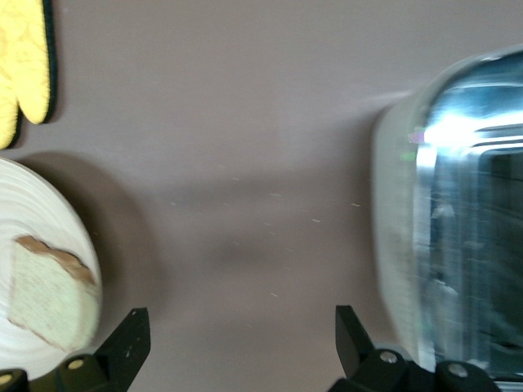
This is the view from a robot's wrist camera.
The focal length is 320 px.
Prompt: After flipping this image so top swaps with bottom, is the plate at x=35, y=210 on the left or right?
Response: left

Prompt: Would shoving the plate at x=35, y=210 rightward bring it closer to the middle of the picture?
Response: yes

